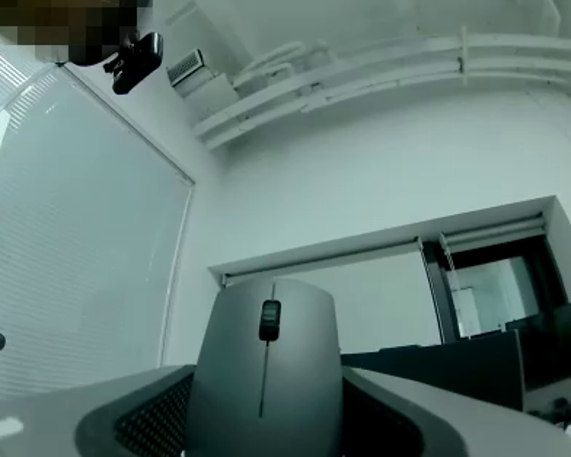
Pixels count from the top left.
<question>What's the range from the camera to the mouse at (265, 400) (cm)? Round it.</question>
<answer>7 cm</answer>
<question>Which is the closer of the two, the surface at (98, 240) or the surface at (433, 112)?</question>
<answer>The surface at (98, 240)</answer>
<question>Which is closer: the surface at (172, 355), the surface at (245, 182)?</question>
<answer>The surface at (172, 355)</answer>
<question>In this picture, how far from the camera is the surface at (258, 422) (cm)? Round it.</question>
<answer>7 cm</answer>
